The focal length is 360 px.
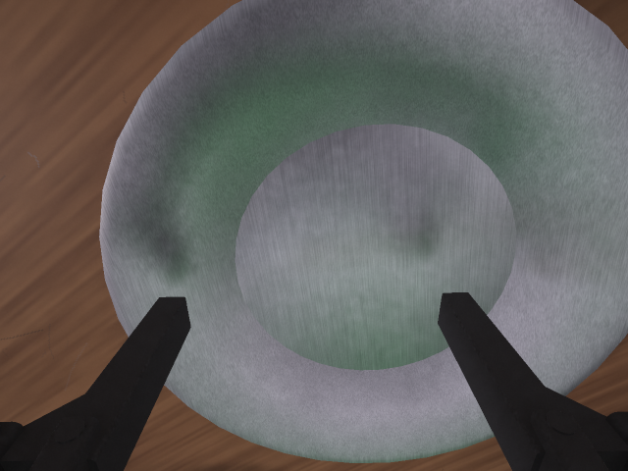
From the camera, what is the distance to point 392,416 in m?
0.150

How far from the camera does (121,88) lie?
0.351 ft

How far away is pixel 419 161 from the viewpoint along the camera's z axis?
0.112 metres

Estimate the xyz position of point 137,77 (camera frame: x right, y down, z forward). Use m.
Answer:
(-0.051, -0.046, 0.106)

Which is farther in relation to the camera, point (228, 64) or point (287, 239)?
point (287, 239)

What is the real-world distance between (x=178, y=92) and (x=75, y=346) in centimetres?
11.9

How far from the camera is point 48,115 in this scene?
110 millimetres

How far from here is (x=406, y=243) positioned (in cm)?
12.5

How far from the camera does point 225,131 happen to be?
3.97 inches

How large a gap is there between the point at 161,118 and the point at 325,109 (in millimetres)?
44

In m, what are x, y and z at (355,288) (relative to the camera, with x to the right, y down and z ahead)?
(0.015, 0.020, 0.132)

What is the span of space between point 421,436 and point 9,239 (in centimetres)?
17.3

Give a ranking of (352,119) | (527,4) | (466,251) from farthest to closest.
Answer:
(466,251) > (352,119) > (527,4)

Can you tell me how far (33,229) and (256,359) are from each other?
0.092m

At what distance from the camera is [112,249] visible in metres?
0.109

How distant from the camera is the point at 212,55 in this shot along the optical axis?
0.287 ft

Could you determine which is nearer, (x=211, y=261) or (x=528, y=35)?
(x=528, y=35)
